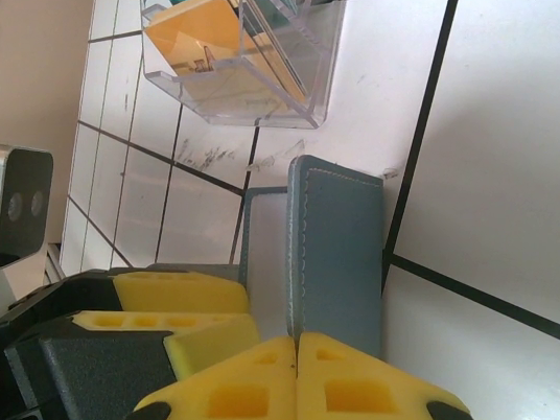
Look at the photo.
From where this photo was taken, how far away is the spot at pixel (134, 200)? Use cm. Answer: 35.9
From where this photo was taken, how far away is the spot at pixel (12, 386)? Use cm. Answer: 13.7
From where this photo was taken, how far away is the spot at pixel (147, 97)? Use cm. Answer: 34.8
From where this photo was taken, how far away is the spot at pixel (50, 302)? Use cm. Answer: 16.9
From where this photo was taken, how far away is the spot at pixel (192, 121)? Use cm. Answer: 28.2
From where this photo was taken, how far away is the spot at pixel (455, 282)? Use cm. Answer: 13.2
